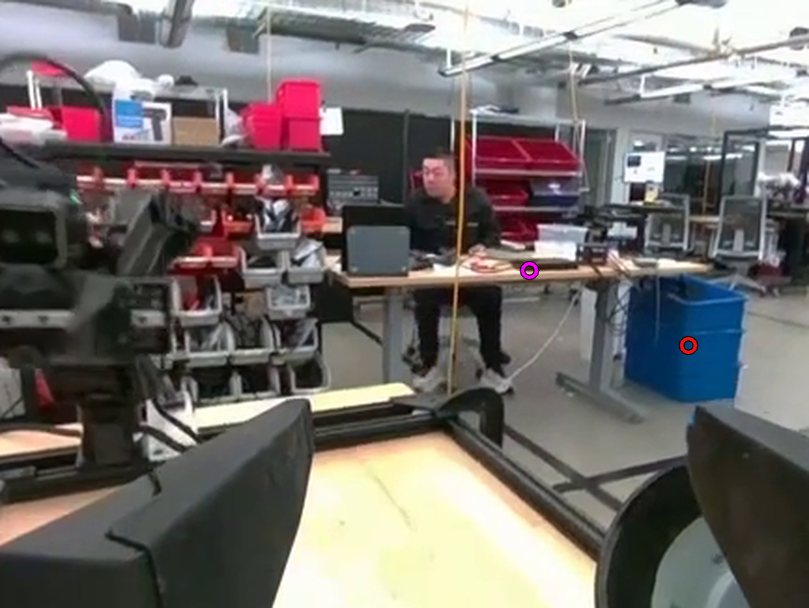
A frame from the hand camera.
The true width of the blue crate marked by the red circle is 0.6 m.
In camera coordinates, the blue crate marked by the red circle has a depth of 3.0 m.
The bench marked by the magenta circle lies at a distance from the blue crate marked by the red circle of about 1.0 m.
